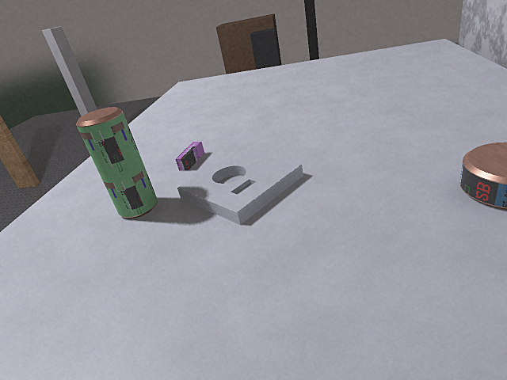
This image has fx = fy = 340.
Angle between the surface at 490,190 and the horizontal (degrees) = 90°
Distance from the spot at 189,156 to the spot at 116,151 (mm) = 155 millimetres
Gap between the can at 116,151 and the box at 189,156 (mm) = 76 millimetres
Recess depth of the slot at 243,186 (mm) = 6 millimetres
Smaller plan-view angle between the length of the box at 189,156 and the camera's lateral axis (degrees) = 72°
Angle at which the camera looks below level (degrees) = 30°
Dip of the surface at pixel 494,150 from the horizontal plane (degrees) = 0°
